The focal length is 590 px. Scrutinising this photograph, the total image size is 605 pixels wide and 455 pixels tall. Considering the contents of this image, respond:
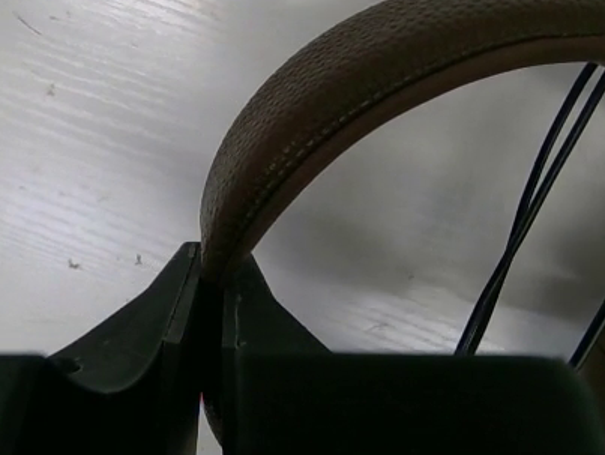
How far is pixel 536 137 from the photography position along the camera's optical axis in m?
0.223

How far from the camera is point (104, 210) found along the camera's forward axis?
0.714 ft

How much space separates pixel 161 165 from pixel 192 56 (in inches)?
1.64

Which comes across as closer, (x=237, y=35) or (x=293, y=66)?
(x=293, y=66)

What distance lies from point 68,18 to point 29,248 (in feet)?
0.291

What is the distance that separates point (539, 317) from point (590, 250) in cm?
3.3

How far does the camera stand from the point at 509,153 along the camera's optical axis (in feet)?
0.736

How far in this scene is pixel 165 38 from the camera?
0.198 metres

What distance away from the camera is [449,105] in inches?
8.49

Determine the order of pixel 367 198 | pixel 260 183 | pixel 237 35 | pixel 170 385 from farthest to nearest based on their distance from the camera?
pixel 367 198
pixel 237 35
pixel 260 183
pixel 170 385

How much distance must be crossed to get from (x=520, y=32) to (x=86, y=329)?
0.196 m

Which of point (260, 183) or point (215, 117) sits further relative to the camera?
point (215, 117)

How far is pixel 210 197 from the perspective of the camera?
0.389ft

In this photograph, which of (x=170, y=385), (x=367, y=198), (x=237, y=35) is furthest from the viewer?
(x=367, y=198)

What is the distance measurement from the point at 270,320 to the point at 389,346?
162mm

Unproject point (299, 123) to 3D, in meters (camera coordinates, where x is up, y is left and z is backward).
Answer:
(0.018, 0.001, -0.105)

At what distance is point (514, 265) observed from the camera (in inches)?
9.46

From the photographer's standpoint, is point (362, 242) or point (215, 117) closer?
point (215, 117)

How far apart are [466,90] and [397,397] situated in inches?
7.76

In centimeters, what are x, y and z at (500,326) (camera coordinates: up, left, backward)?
(-4.0, -7.9, -25.0)

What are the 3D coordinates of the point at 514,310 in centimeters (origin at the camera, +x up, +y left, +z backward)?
(-3.3, -8.4, -24.8)

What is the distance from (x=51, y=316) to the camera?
0.231m

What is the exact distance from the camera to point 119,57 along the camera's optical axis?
0.651 feet
